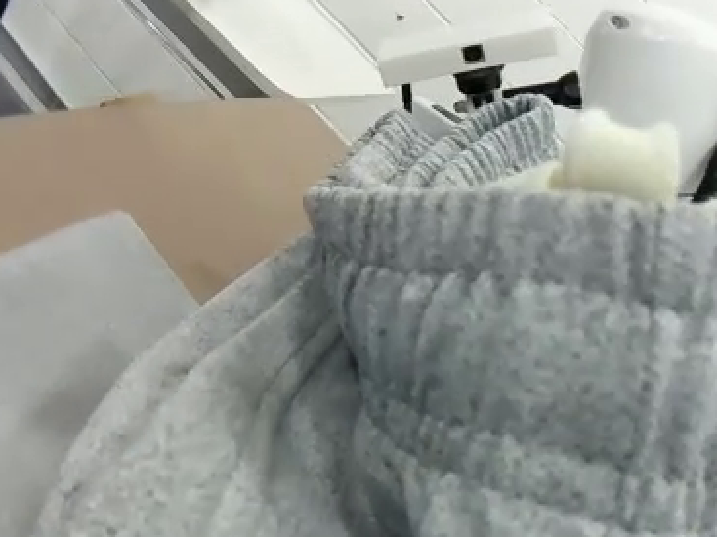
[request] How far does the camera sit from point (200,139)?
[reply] Along the camera's viewing axis, point (200,139) is 51.2 cm out.
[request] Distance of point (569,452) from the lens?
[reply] The depth of point (569,452) is 8.3 cm.
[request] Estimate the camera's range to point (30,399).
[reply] In camera coordinates, point (30,399) has a depth of 25.1 cm.
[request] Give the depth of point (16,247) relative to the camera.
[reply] The depth of point (16,247) is 30.1 cm.
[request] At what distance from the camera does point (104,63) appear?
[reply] In camera coordinates, point (104,63) has a depth of 169.9 cm.
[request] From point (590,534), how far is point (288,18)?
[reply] Point (590,534) and point (288,18) are 105.1 cm apart.
